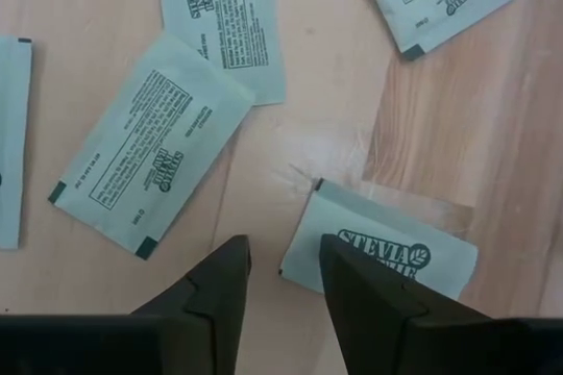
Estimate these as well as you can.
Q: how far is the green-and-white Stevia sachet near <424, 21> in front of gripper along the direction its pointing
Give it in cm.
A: 3.0 centimetres.
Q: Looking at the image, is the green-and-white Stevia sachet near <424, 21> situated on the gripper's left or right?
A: Right.
